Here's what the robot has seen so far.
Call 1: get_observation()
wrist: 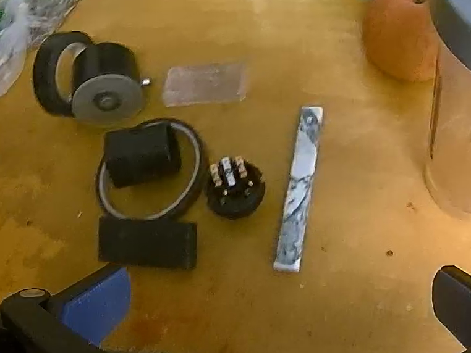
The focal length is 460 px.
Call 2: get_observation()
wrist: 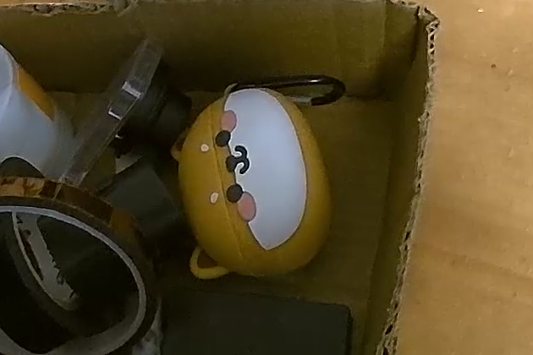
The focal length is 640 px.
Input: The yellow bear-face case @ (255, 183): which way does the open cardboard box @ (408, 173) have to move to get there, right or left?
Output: left
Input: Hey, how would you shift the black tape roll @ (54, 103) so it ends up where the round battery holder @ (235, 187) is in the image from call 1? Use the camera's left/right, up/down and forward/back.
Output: right by 15.2 centimeters, down by 6.2 centimeters and back by 3.5 centimeters
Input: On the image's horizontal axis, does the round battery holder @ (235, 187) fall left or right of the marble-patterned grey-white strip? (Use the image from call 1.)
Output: left
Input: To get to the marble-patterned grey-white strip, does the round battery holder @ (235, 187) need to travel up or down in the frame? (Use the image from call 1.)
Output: up
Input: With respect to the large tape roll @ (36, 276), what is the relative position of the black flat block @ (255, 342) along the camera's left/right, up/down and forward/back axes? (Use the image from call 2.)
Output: right by 7.2 centimeters, down by 2.5 centimeters and forward by 3.3 centimeters
